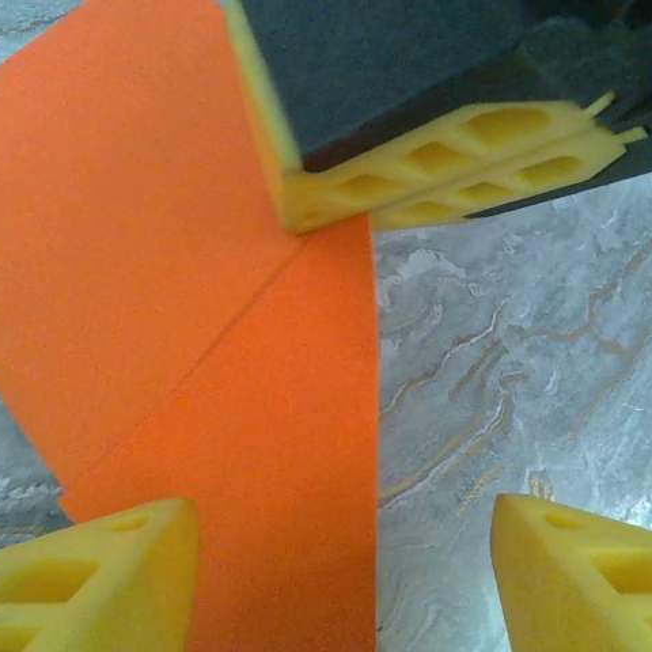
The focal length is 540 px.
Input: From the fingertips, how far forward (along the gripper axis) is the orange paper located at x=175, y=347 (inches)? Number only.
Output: 1.5
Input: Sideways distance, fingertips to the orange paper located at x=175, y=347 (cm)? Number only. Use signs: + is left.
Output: 3.8
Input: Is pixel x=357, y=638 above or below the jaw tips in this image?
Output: below
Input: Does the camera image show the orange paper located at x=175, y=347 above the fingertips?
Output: yes
